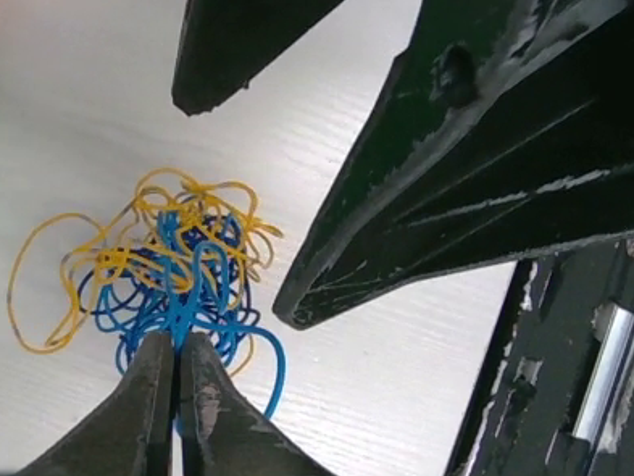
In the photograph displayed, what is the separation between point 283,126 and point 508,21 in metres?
0.262

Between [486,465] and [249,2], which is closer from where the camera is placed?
[249,2]

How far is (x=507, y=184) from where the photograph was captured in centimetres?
13.4

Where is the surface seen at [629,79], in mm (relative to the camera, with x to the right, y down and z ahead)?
(47, -24, 118)

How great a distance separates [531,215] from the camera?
14.6 centimetres

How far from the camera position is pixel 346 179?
128 mm

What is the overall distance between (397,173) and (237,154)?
23.0 cm

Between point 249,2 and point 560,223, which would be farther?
point 249,2

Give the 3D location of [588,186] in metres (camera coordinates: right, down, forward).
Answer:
(0.049, -0.009, 0.141)

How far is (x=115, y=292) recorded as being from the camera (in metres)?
0.321

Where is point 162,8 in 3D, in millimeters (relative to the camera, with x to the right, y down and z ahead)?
(-75, -110, 329)

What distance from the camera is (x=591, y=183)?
0.460ft

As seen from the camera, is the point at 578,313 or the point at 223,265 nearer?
the point at 223,265

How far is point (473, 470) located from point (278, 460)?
12.45 inches

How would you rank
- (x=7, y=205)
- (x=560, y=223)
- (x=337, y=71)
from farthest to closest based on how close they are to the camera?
1. (x=337, y=71)
2. (x=7, y=205)
3. (x=560, y=223)

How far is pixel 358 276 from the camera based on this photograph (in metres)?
0.150

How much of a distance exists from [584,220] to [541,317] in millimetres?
246

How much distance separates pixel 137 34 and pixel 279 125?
0.081 m

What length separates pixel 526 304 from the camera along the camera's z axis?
37.6 cm

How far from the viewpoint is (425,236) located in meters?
0.146

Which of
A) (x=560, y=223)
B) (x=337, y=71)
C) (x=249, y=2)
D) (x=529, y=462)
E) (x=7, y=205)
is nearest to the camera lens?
(x=560, y=223)

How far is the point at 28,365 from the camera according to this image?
31.5 cm

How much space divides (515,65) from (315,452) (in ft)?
0.947
